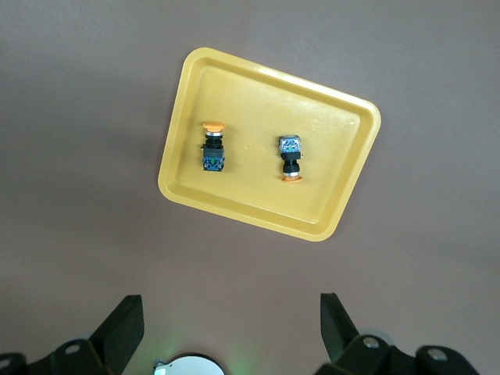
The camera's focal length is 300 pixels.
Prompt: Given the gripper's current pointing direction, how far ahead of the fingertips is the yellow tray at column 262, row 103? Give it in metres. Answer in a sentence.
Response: The approach depth from the fingertips to the yellow tray at column 262, row 103 is about 0.371 metres.

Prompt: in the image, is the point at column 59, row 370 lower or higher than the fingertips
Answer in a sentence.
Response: In the image, the point at column 59, row 370 appears lower than the fingertips.

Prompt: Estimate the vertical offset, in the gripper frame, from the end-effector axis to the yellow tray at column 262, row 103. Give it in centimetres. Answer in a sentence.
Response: For the arm to point straight at the yellow tray at column 262, row 103, its up/down shift in the tool frame is 16.3 centimetres up.

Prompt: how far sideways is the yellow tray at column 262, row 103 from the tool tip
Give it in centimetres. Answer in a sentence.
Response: Seen from the wrist camera, the yellow tray at column 262, row 103 is offset from the fingertips by 3.3 centimetres to the right.

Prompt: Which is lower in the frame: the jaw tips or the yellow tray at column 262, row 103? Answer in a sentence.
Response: The jaw tips are lower in the frame.

